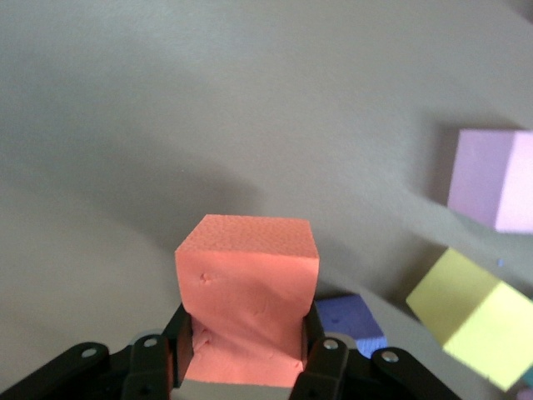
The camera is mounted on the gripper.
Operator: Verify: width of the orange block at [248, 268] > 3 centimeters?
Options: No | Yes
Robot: Yes
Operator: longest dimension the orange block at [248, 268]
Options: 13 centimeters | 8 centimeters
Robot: 8 centimeters
